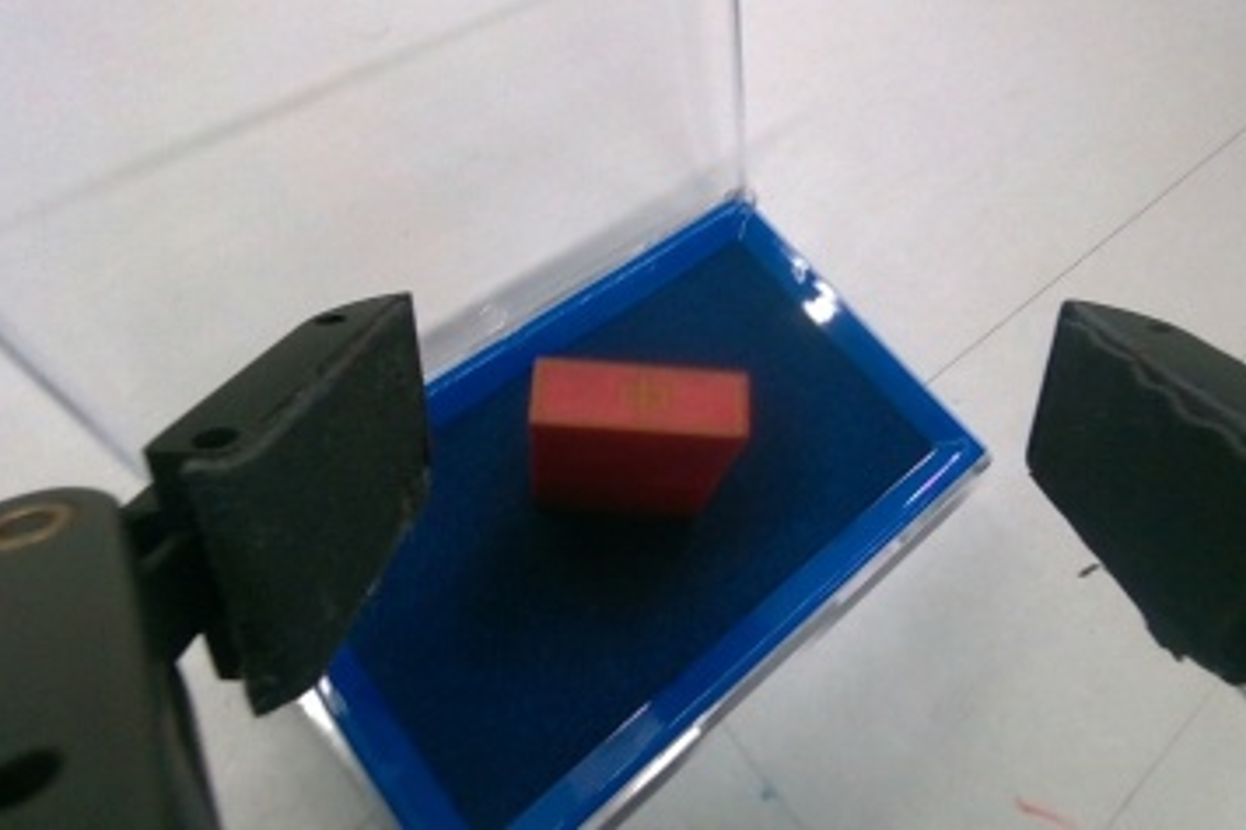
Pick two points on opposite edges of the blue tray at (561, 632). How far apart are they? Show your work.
Real size ≈ 13.2 cm
Edges: (354, 752), (842, 305)
Size in pixels = √((842 - 354)² + (752 - 305)²) = 662 px
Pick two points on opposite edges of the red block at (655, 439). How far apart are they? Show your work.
Real size ≈ 3.2 cm
Edges: (531, 431), (741, 445)
Size in pixels = √((741 - 531)² + (445 - 431)²) = 210 px
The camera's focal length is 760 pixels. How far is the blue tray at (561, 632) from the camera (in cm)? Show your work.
Distance from the camera = focal length · real size / size in pixels = 760 · 13.2 / 662 = 15.2 cm
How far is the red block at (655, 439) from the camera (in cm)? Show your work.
Distance from the camera = focal length · real size / size in pixels = 760 · 3.2 / 210 = 11.6 cm
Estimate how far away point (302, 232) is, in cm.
18.0
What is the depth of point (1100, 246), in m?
0.217
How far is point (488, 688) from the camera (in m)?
0.133
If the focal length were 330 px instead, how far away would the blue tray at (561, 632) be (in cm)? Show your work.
Distance from the camera = focal length · real size / size in pixels = 330 · 13.2 / 662 = 6.6 cm
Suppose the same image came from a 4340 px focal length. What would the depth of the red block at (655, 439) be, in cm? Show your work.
Distance from the camera = focal length · real size / size in pixels = 4340 · 3.2 / 210 = 66.1 cm
